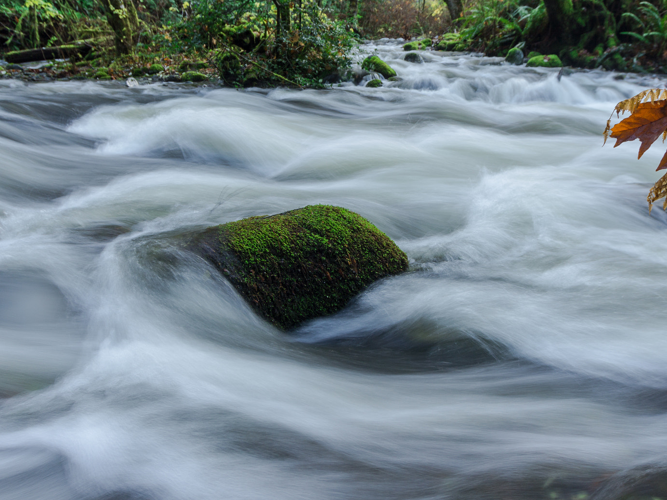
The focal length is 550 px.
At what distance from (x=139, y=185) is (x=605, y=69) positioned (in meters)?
8.20

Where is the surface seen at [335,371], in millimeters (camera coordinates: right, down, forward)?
(9, 547, 2522)

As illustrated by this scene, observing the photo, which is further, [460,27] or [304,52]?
[460,27]

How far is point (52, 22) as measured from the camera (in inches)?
460

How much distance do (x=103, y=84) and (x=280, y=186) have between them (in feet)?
16.9

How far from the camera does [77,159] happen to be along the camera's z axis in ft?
17.8

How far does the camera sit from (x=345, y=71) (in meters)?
8.70

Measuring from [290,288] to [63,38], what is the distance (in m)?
11.5

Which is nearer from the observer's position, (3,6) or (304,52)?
(304,52)

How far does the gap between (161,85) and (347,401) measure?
7510mm

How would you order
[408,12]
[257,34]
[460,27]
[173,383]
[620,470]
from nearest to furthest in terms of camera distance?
[620,470], [173,383], [257,34], [460,27], [408,12]

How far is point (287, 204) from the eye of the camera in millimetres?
4445

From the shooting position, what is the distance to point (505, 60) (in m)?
10.4

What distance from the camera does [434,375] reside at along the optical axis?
8.17 ft

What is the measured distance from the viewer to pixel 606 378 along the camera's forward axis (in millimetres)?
2412

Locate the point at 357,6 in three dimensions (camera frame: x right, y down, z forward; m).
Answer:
(0.72, -7.46, 16.72)

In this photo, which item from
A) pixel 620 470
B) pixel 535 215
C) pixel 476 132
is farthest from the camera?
pixel 476 132

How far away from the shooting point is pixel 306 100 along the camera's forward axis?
7666mm

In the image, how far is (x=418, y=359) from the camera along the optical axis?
267 centimetres

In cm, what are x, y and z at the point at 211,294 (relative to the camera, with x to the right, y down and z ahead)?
(-59, 21, 268)

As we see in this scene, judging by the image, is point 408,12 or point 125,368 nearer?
point 125,368

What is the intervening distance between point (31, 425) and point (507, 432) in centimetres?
167

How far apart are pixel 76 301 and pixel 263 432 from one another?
148 cm
